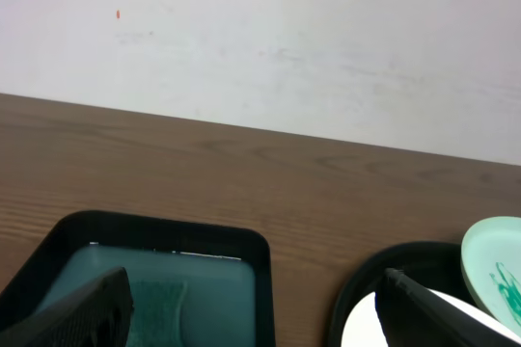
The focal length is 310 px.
Prompt: Is the pale mint round plate located at [509, 244] to the gripper's left or to its right?
Response: right

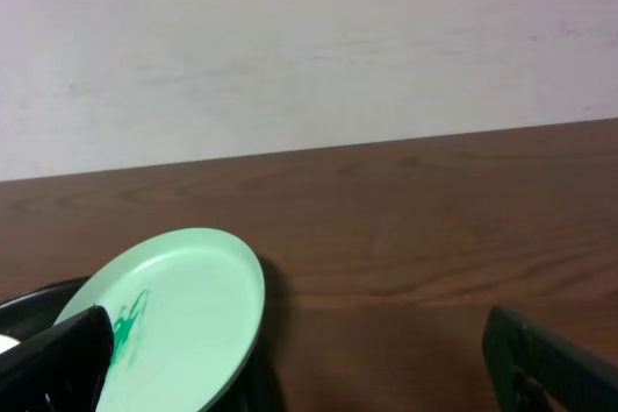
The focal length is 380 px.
Prompt: Is the pale mint round plate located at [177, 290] to the gripper's left or to its right?
Response: left

